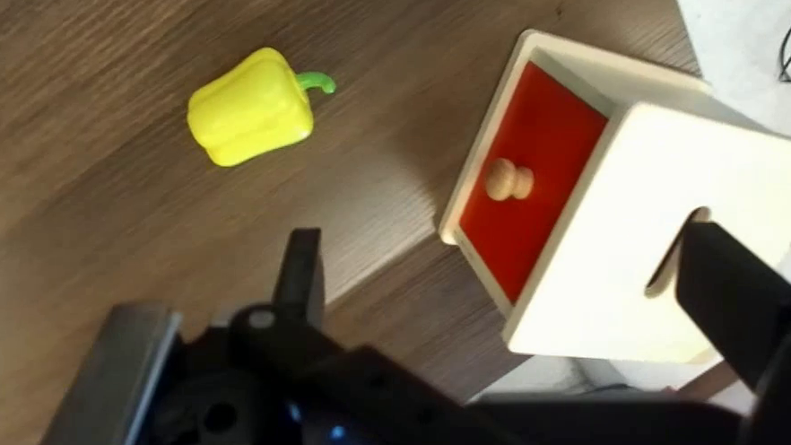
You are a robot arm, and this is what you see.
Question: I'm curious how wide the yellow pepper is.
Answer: 4.6 cm

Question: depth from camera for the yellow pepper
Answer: 32.5 cm

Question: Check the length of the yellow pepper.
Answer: 6.7 cm

